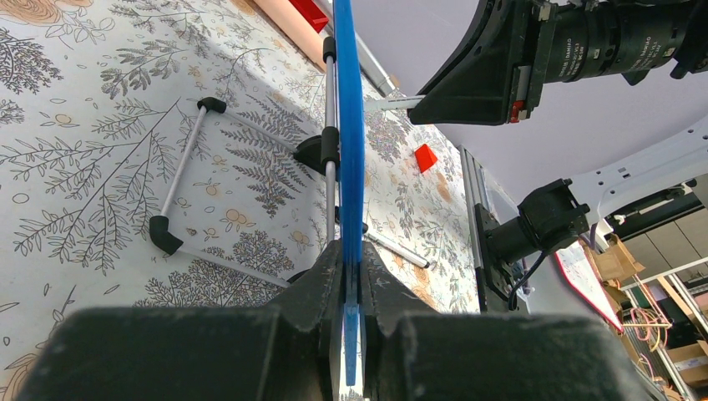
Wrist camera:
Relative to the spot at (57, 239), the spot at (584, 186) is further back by 32 centimetres.
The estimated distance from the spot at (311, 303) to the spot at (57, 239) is 17 centimetres.
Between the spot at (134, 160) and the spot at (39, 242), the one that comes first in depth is the spot at (39, 242).
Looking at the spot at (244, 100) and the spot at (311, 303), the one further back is the spot at (244, 100).
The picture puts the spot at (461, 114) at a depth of 31 centimetres.
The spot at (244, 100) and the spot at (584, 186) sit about 47 centimetres from each other.
